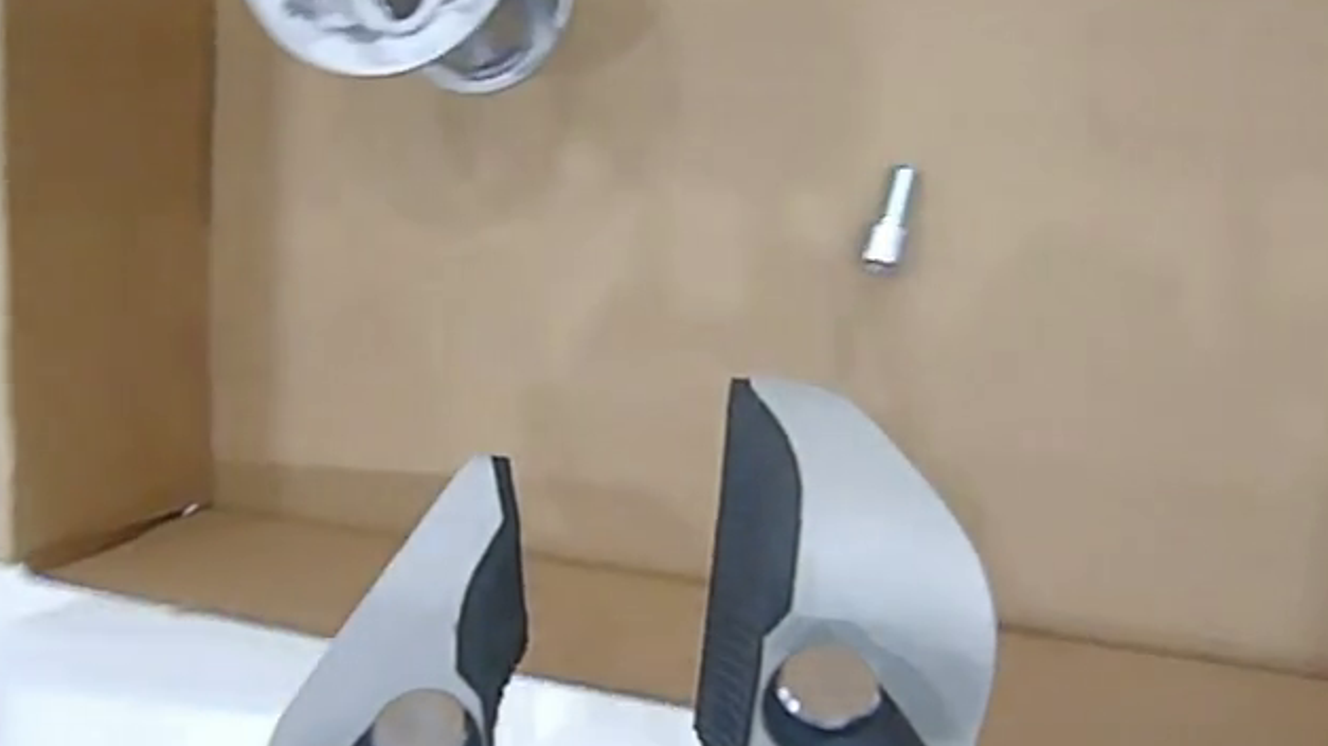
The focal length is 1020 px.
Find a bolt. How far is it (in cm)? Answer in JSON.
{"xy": [886, 221], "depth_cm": 21.8}
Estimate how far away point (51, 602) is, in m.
0.300
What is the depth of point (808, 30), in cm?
22.1
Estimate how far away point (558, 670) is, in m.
0.201
